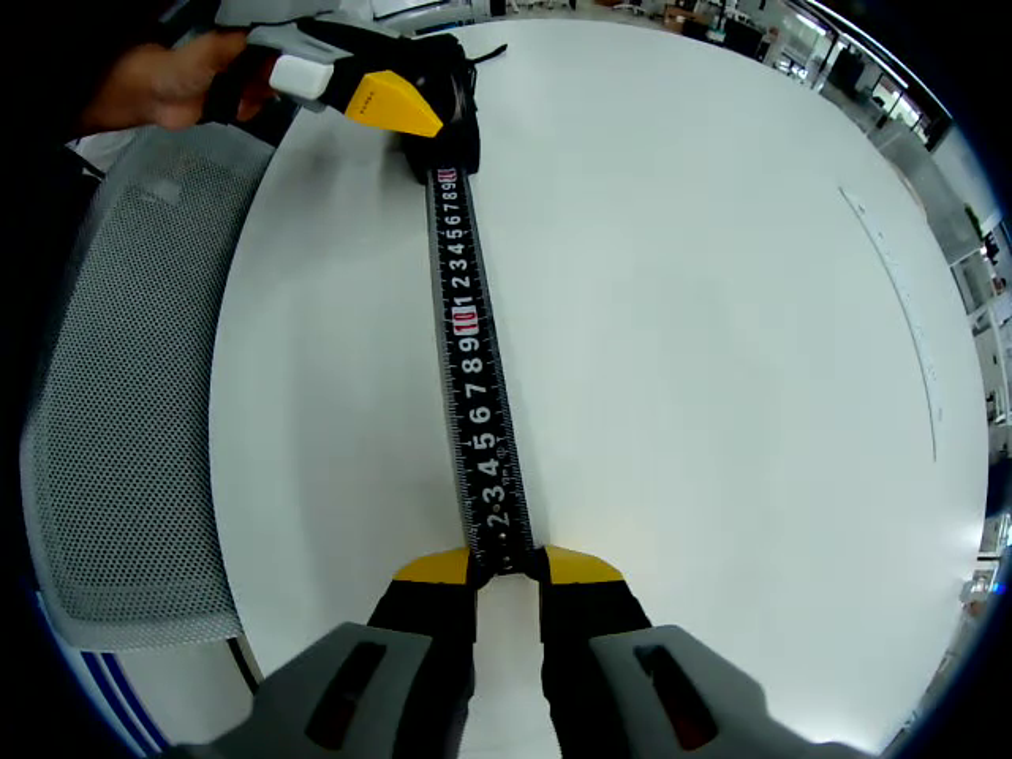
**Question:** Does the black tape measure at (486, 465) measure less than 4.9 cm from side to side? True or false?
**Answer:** true

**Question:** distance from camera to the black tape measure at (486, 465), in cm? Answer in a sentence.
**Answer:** Measured from the camera, the black tape measure at (486, 465) is 11.8 cm away.

